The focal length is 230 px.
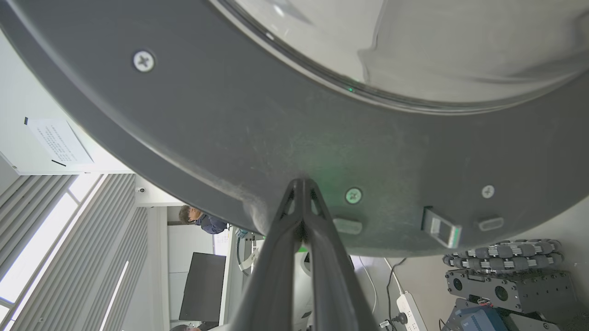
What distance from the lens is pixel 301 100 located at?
110mm

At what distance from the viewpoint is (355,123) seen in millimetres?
115

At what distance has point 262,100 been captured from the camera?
0.358ft

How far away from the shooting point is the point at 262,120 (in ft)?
0.364
